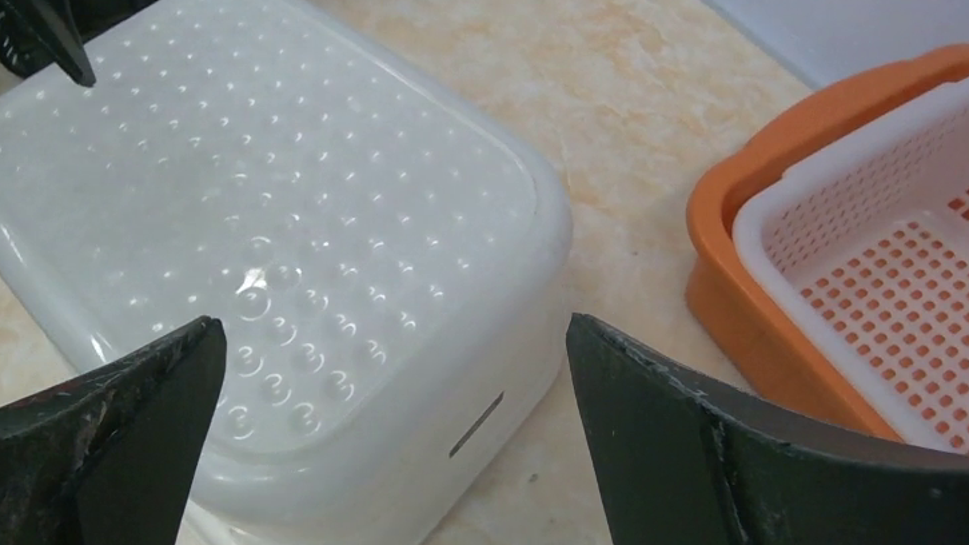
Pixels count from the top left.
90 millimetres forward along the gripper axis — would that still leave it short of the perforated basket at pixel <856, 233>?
yes

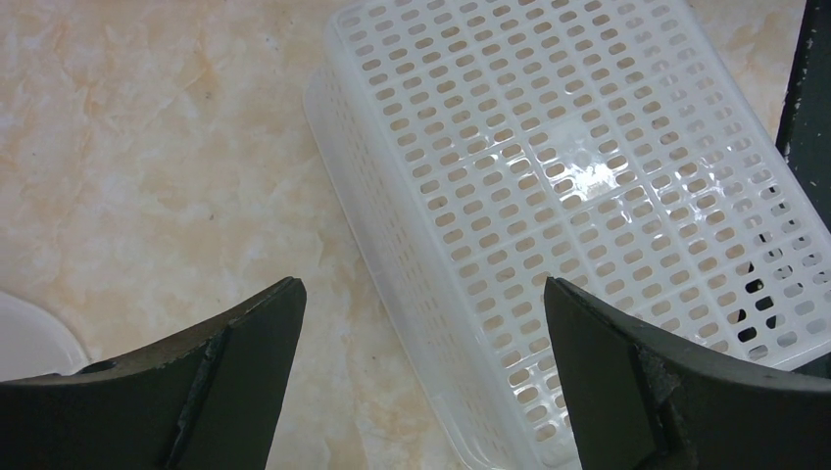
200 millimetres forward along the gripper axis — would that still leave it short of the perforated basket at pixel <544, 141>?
no

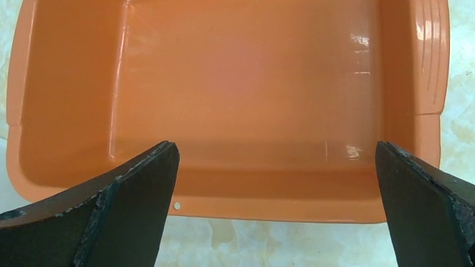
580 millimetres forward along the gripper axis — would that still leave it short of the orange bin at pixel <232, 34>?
no

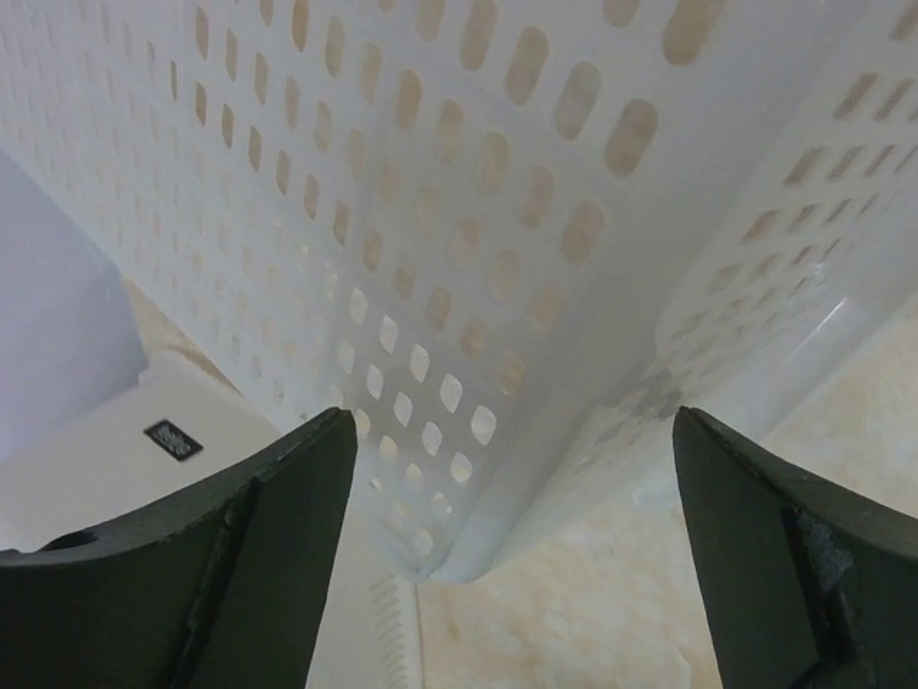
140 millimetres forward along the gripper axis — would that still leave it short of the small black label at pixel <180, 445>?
no

